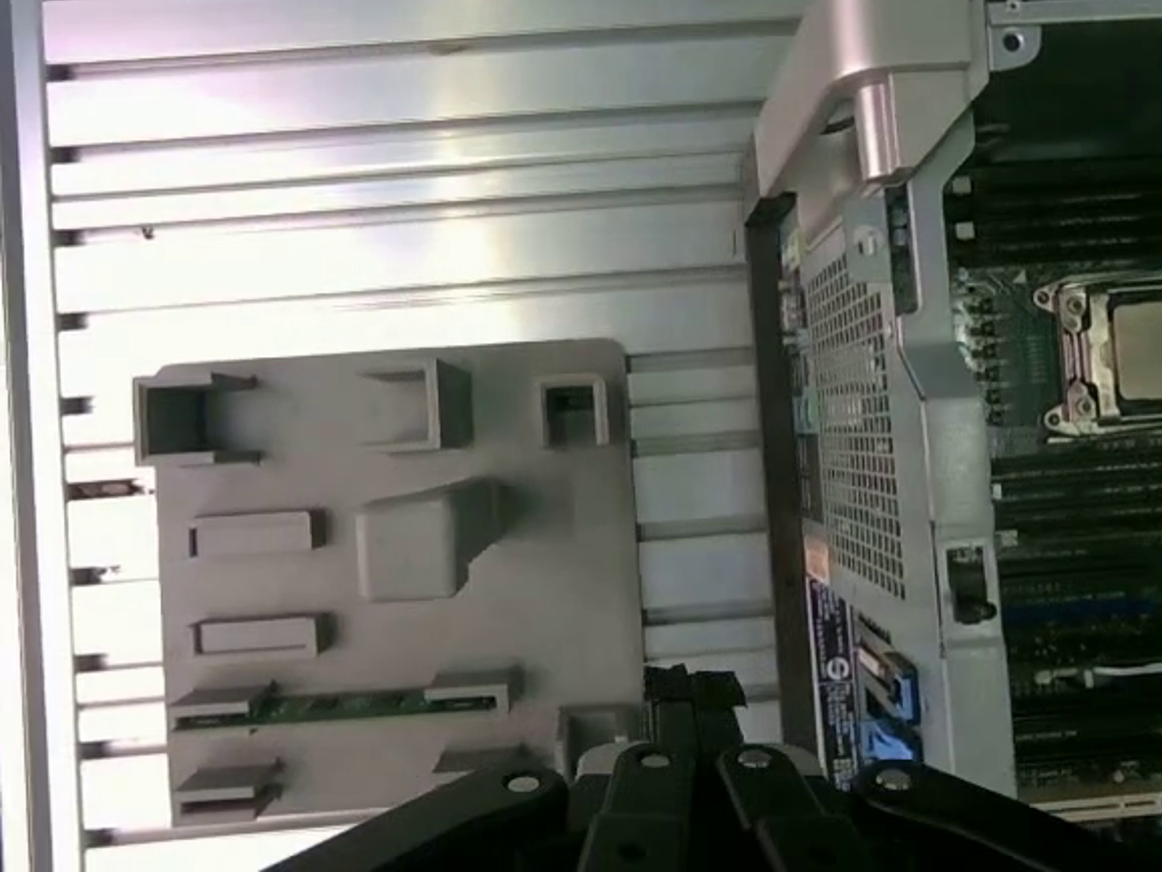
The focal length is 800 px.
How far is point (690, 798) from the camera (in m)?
0.105
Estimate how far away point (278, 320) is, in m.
0.372
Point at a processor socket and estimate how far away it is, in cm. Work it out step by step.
Position in the image: (1150, 340)
Endpoints: (1140, 273), (1155, 433)
Size in the image = √((1155 - 1140)² + (433 - 273)²) = 161 px
True size ≈ 7.4 cm
Distance = focal length · true size / size in the image = 800 · 7.4 / 161 = 36.8 cm
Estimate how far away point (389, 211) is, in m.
0.376
